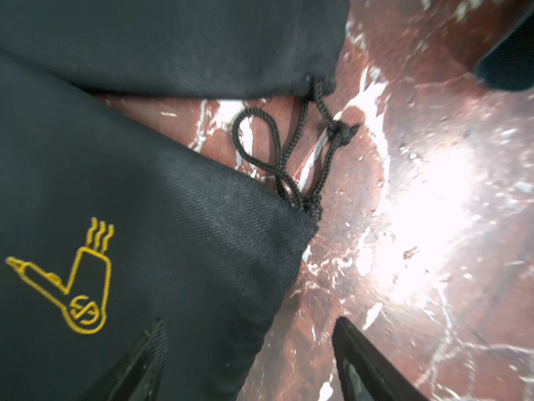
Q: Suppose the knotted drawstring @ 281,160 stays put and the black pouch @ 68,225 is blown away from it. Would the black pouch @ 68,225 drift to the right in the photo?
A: no
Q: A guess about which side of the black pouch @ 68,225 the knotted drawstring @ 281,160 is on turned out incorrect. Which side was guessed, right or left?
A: left
